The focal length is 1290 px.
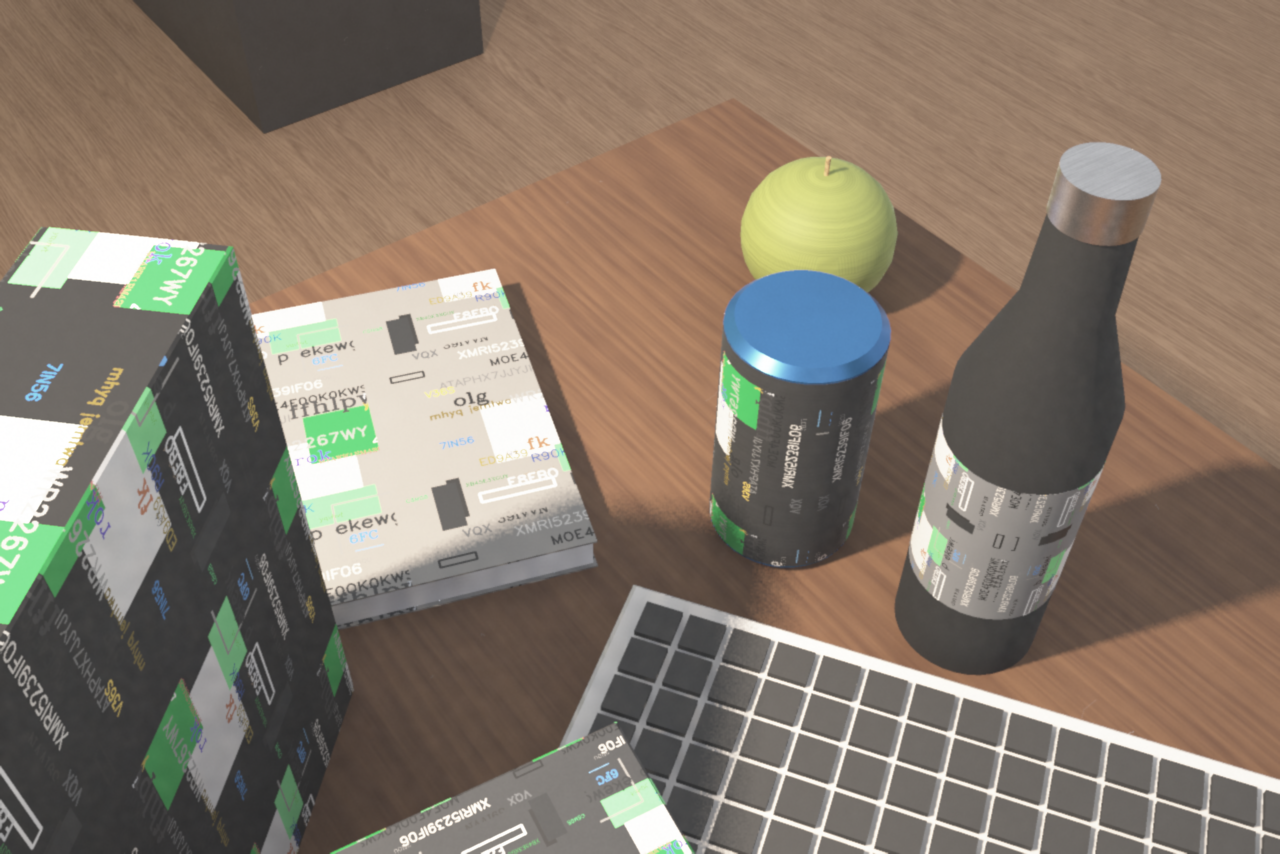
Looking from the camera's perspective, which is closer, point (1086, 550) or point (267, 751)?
point (267, 751)

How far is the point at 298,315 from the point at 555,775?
407 mm

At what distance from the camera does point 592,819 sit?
1.004 ft

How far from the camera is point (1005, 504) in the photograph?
0.463 metres

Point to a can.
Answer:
(795, 414)

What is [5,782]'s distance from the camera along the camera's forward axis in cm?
27.9

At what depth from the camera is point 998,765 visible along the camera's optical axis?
1.624ft

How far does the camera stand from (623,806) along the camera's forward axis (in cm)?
30.8

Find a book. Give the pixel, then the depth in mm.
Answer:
[422, 447], 600 mm

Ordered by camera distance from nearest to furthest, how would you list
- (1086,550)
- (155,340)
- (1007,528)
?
(155,340) < (1007,528) < (1086,550)

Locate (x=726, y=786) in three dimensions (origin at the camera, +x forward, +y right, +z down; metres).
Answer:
(0.488, 0.033, 0.135)

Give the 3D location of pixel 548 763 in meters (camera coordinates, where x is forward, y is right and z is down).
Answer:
(0.316, -0.022, 0.082)

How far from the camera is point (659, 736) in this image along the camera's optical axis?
499mm

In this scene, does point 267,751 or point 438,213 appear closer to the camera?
point 267,751

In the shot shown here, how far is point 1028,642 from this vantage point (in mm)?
536

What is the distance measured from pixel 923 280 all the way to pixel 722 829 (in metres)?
0.357

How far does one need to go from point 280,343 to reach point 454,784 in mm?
256

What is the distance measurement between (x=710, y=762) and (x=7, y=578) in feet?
0.924

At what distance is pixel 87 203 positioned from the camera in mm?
2101
